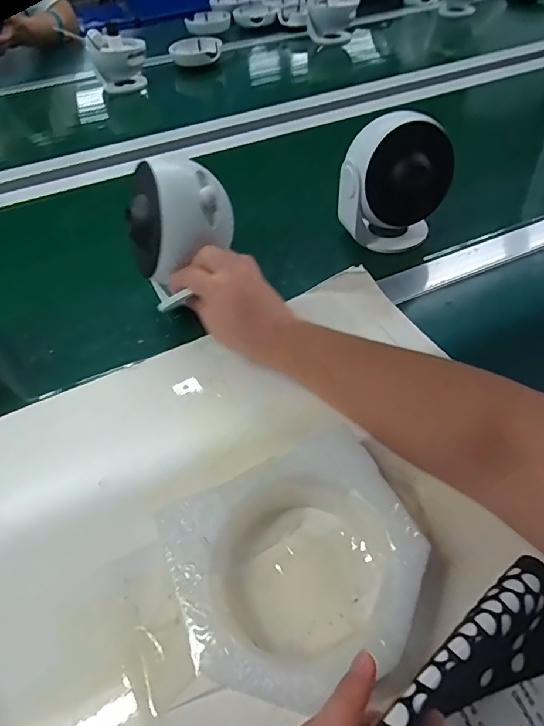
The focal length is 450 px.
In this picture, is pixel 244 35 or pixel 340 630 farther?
pixel 244 35

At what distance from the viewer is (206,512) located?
289 millimetres

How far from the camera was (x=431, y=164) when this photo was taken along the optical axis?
0.481 meters

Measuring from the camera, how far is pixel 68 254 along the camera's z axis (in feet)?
3.673

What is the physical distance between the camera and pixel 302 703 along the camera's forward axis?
0.228 m

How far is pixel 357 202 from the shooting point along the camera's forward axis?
1.625 ft

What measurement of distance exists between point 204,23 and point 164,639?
1.394 metres

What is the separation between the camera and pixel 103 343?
4.070 ft

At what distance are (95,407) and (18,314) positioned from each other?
33.02 inches

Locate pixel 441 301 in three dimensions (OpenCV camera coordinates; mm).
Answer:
(176, -64, 473)

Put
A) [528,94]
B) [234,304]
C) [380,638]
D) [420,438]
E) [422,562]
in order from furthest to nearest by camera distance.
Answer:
[528,94] → [234,304] → [420,438] → [422,562] → [380,638]

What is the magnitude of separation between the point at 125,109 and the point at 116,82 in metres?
0.063

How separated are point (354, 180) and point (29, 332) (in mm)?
953

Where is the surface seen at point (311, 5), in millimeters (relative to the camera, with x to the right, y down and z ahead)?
(93, -843, 1073)

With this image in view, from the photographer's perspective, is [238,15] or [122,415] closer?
[122,415]

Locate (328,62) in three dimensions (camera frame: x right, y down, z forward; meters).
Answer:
(0.146, -0.775, 1.173)

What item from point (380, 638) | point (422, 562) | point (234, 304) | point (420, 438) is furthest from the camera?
point (234, 304)

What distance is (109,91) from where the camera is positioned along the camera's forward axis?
984 millimetres

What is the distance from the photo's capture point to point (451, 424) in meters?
0.304

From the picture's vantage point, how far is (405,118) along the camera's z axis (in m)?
0.453

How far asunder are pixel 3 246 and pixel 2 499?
2.814 ft

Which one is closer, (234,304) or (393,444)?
(393,444)

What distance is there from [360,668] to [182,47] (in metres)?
1.197
